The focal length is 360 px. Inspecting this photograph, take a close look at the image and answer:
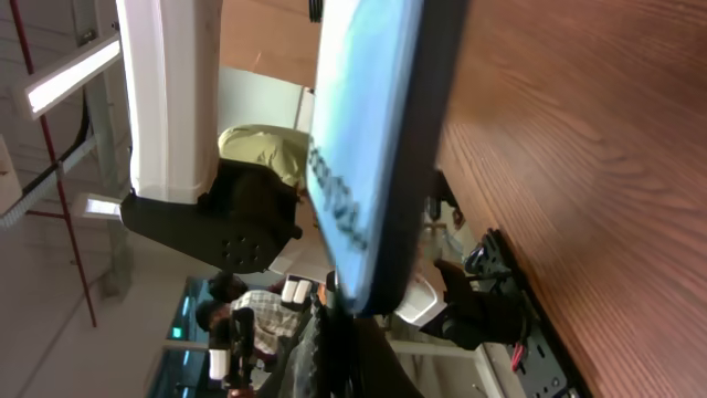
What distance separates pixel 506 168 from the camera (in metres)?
0.561

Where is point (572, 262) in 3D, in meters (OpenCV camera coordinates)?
(0.260, 0.076, 0.416)

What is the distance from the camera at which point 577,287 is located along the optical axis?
0.403 meters

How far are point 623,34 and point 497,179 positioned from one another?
244mm

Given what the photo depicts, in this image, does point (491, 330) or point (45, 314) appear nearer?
point (491, 330)

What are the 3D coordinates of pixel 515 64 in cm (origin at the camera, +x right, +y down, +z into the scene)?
(27.1, -21.8, 58.6)

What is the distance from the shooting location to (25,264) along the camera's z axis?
8.823ft

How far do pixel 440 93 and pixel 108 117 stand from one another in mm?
3547

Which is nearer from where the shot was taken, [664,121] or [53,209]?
[664,121]

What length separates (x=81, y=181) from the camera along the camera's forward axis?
297.3 cm

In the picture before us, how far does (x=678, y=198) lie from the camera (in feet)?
1.056

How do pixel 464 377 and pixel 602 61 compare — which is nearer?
pixel 602 61

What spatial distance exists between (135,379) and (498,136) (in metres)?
3.659

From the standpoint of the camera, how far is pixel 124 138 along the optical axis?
307.3cm

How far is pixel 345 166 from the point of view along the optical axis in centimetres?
6.9

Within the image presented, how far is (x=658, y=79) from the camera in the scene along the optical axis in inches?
14.11

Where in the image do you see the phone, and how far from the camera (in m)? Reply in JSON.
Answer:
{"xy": [365, 144], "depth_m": 0.057}

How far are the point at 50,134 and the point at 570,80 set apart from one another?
3.257m
